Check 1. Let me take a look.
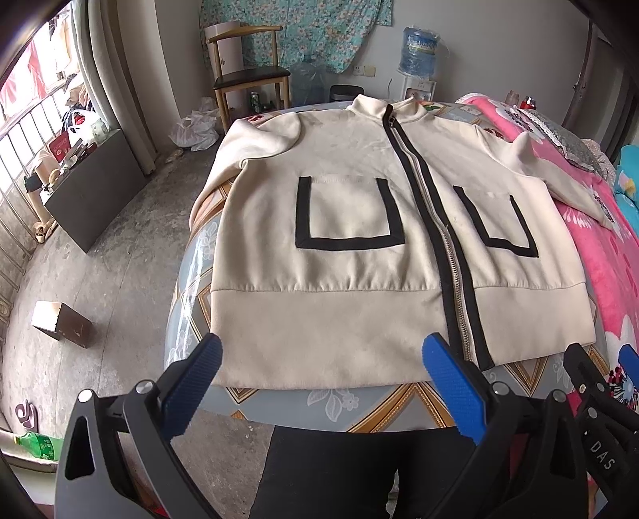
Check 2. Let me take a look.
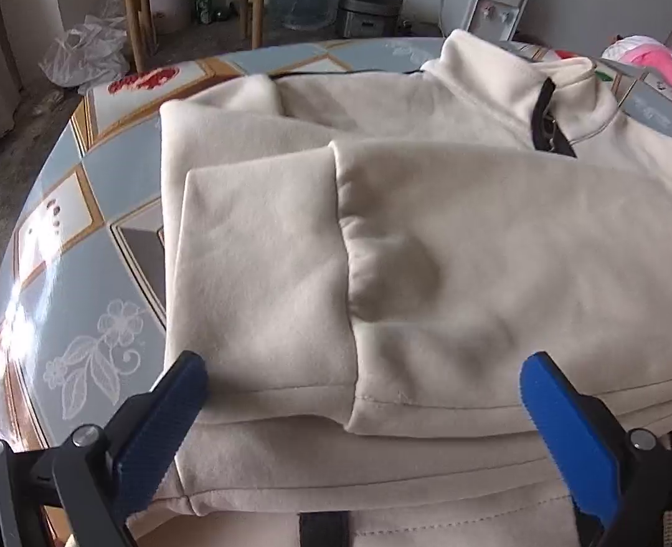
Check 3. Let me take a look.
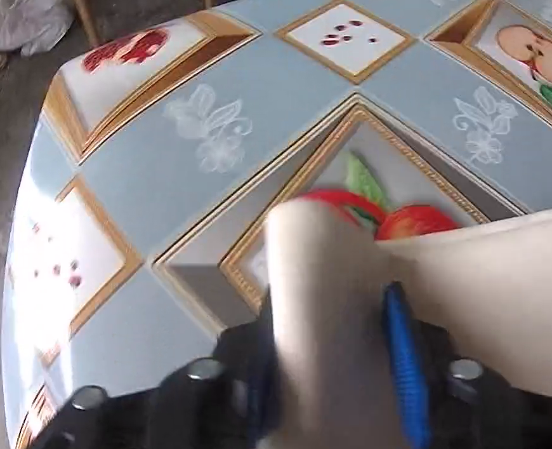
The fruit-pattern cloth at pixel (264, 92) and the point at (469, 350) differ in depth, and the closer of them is the point at (469, 350).
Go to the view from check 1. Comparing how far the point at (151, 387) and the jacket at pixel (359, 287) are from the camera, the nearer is the point at (151, 387).
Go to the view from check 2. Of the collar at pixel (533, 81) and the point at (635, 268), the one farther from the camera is the collar at pixel (533, 81).
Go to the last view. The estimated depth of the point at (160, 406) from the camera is 7.0 centimeters.
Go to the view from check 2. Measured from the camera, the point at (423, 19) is 139.0 centimeters away.
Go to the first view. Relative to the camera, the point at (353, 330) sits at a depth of 20.3 centimeters.
